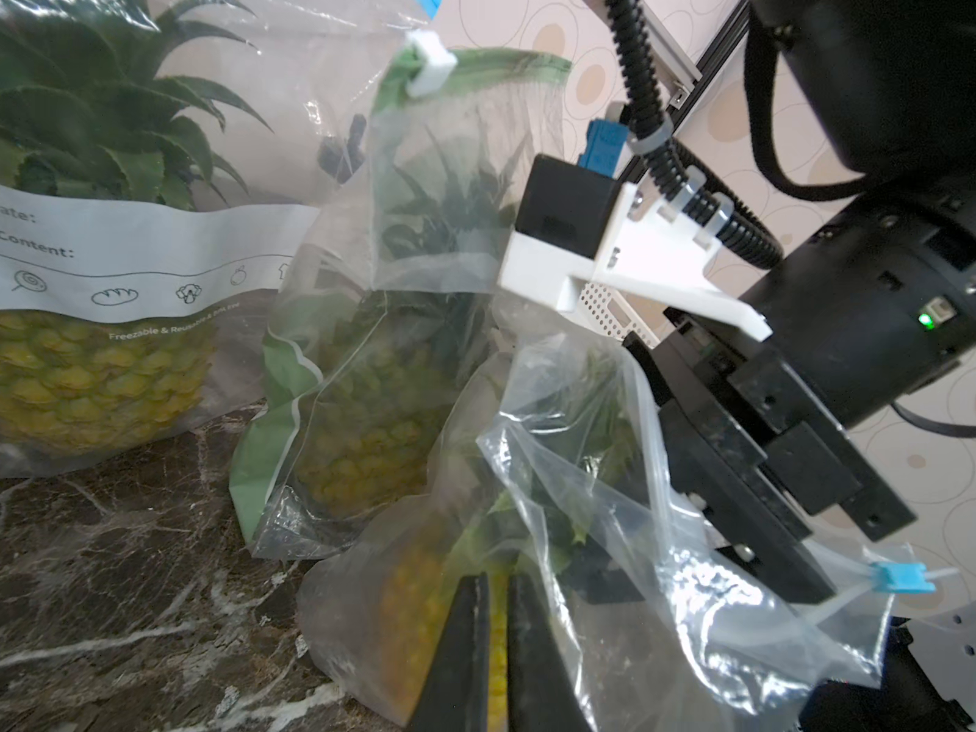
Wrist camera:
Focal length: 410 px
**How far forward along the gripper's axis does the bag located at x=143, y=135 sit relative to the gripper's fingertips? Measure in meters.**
0.106 m

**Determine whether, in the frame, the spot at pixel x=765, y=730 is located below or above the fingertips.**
Below

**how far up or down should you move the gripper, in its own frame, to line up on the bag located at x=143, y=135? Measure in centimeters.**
Up: 9.1 cm

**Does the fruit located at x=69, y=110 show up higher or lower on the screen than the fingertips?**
Higher

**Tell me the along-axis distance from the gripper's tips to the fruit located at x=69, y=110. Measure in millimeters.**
93 mm

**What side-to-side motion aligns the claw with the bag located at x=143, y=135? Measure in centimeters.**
Left: 12.7 cm

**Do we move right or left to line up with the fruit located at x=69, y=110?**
Left

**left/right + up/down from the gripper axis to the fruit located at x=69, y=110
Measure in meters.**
Left: 0.139 m, up: 0.097 m

